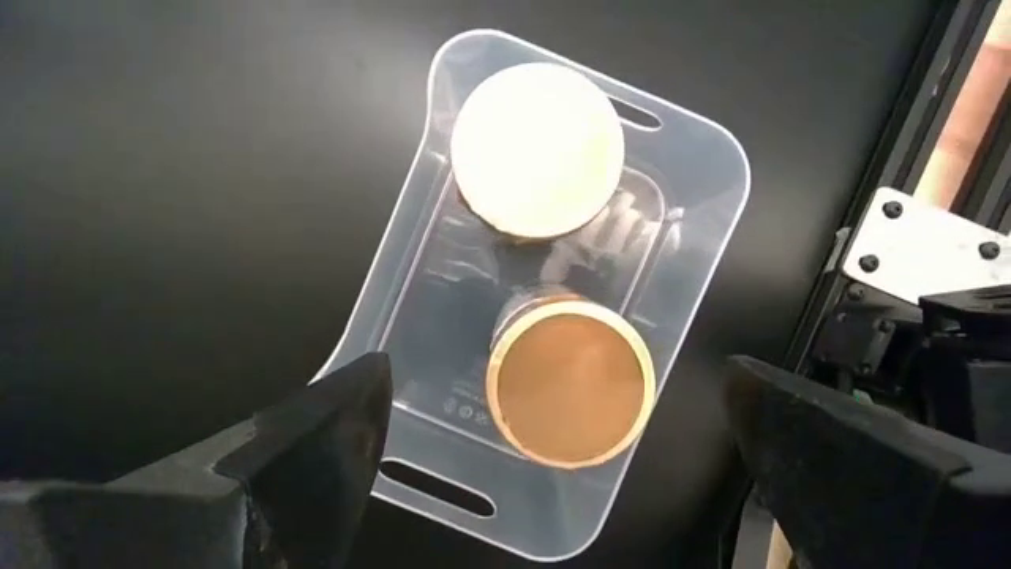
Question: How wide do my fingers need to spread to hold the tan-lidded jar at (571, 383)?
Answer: 5.7 cm.

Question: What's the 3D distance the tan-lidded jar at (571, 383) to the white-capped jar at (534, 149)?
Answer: 7.7 cm.

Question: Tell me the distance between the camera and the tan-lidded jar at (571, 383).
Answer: 17.1 cm.

